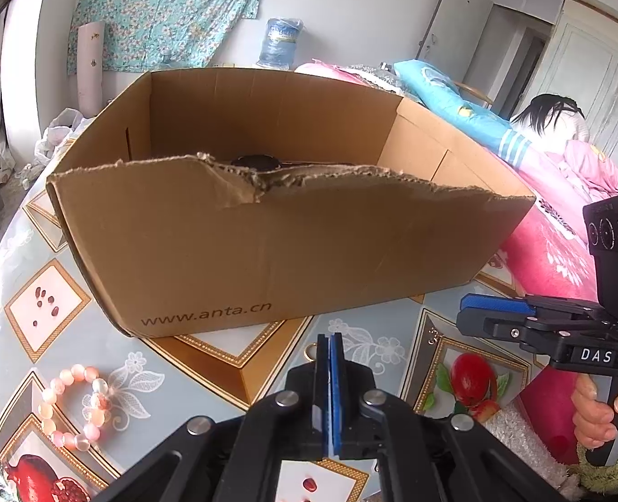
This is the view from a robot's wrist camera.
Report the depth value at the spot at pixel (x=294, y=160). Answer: 32.9 cm
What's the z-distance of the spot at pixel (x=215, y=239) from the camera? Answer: 10.7 cm
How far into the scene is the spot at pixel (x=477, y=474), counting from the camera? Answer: 3.9 cm
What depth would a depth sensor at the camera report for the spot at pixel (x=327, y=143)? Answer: 32.6 cm
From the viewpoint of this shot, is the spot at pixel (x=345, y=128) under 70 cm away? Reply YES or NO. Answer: YES
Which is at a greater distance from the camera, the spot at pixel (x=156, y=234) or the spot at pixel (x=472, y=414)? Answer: the spot at pixel (x=472, y=414)
